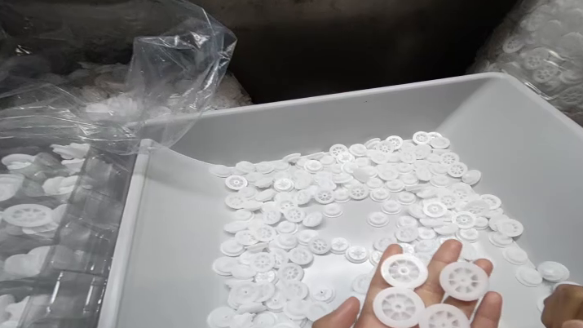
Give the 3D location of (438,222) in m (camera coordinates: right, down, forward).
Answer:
(0.172, 0.087, 0.275)

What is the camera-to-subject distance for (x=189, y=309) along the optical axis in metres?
0.224

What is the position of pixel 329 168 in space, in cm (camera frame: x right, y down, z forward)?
(5.4, 0.8, 38.2)

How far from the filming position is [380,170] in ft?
1.172

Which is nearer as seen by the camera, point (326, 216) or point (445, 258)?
point (445, 258)

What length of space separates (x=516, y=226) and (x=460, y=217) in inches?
2.50

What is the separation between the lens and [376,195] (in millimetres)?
331

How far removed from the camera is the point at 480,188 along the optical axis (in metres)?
0.308

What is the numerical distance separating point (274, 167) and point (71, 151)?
209mm

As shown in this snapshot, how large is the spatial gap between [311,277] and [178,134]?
0.232 m

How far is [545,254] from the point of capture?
0.213m

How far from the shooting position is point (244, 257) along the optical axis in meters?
0.289

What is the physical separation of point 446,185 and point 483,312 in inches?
9.80

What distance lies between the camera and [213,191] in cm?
35.8

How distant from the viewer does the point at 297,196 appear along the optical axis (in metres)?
0.348

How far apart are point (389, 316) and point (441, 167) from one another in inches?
11.96

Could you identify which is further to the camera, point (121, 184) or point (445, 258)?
point (121, 184)

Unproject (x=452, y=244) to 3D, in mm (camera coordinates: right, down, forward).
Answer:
(99, 64, 138)

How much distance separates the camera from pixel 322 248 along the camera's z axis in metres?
0.277

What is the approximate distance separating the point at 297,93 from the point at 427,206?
0.428 m
